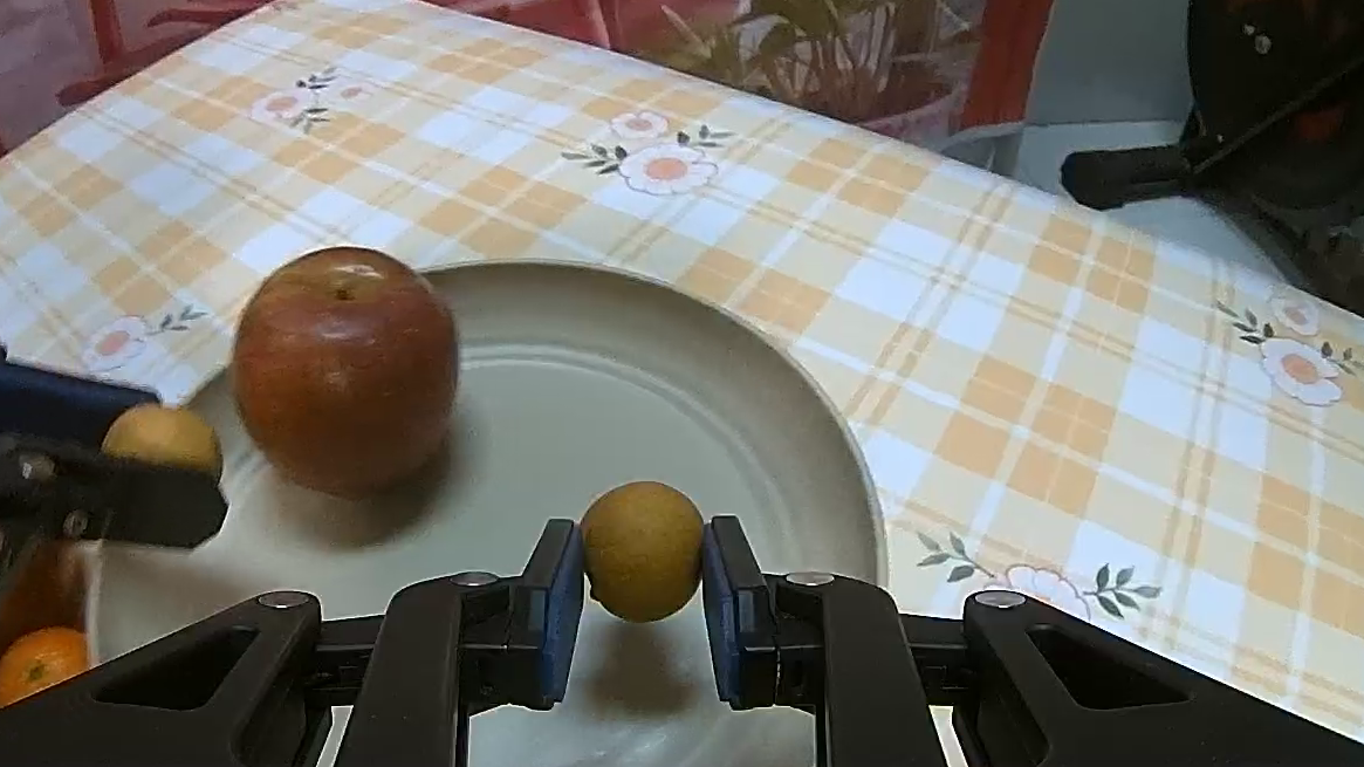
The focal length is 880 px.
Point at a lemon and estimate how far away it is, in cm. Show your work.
Location: (639, 529)
Edges: (641, 481), (641, 621)
Apparent span = 621 - 481 = 140 px
Physical span ≈ 2.4 cm
Depth = focal length · physical span / apparent span = 880 · 2.4 / 140 = 15.1 cm
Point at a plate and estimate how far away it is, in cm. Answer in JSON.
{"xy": [595, 376], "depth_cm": 25.7}
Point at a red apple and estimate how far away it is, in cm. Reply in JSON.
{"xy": [347, 365], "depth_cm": 19.8}
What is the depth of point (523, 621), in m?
0.099
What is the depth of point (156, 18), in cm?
56.6
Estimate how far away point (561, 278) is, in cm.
26.5
